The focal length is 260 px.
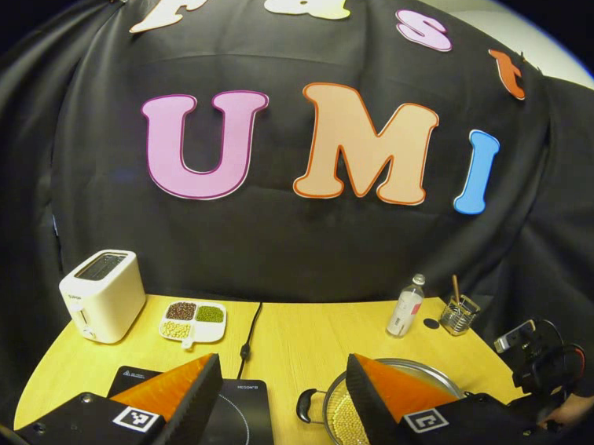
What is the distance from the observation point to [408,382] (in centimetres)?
9.2

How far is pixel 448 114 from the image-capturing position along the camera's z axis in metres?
0.510

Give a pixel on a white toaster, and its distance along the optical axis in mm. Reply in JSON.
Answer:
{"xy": [101, 295], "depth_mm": 330}

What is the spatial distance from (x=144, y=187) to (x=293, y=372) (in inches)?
21.48

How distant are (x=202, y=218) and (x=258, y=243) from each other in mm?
146

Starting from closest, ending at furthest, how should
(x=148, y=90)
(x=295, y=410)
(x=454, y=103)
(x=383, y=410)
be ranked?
(x=383, y=410) → (x=295, y=410) → (x=148, y=90) → (x=454, y=103)

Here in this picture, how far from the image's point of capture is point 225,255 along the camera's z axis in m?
0.572

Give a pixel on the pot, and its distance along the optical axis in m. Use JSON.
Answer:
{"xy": [343, 426], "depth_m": 0.234}

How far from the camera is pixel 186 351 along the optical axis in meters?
0.393

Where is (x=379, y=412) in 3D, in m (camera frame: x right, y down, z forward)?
(0.036, 0.087, 0.070)

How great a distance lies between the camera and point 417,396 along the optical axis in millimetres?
77

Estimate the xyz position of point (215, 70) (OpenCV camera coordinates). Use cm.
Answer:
(-16.9, -38.9, 43.6)

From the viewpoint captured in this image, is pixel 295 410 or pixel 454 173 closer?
pixel 295 410

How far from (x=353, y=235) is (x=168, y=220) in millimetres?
440

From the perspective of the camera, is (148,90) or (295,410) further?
(148,90)

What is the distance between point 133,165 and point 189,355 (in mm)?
478

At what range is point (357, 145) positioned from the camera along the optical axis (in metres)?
0.515

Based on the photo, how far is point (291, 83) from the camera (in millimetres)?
463

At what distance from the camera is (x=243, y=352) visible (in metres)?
0.390
